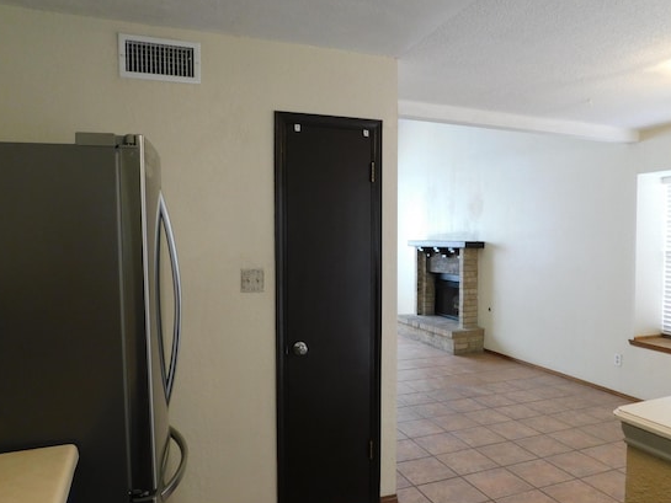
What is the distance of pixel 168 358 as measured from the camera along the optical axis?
2292mm

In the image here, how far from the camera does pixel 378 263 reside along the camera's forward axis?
265cm

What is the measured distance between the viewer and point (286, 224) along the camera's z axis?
2480 millimetres

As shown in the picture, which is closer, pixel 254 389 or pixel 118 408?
pixel 118 408

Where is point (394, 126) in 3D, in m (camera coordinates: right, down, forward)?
(0.32, -0.69, 2.66)

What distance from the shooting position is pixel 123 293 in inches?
58.3

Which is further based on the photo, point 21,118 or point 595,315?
point 595,315

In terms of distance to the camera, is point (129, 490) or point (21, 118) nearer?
point (129, 490)

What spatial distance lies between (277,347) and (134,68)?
4.78 ft

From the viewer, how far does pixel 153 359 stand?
1.57 m

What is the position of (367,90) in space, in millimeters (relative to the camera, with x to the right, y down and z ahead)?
(172, -857, 2602)

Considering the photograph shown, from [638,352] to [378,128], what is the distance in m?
3.61

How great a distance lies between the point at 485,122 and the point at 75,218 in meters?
3.33

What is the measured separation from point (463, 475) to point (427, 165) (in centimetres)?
536

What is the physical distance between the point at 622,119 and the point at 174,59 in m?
3.72

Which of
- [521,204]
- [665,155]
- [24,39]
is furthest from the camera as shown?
[521,204]

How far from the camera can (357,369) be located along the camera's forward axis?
2.63 m

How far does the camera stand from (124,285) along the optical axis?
4.86ft

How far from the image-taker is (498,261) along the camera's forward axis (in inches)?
244

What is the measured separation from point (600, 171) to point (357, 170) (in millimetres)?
3432

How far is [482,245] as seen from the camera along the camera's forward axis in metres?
6.42

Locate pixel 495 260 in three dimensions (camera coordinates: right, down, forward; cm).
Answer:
(208, 11, 624)

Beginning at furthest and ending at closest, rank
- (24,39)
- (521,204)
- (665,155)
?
(521,204)
(665,155)
(24,39)
